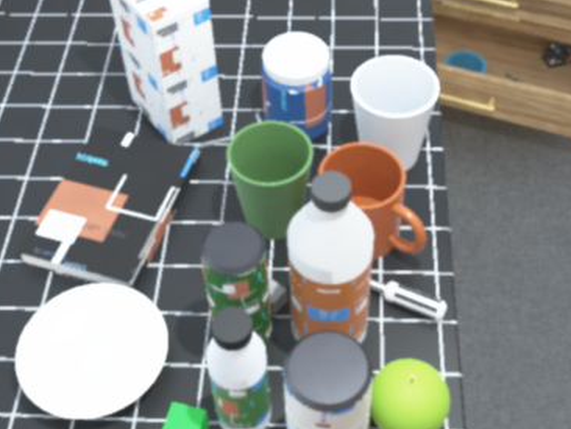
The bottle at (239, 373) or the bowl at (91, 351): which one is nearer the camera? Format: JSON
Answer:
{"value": "bottle"}
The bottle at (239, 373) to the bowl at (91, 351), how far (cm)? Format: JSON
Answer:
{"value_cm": 19.3}
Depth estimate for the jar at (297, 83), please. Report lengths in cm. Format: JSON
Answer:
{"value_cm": 90.5}
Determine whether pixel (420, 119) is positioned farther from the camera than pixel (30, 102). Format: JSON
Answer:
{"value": false}
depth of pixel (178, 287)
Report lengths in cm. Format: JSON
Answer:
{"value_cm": 86.8}
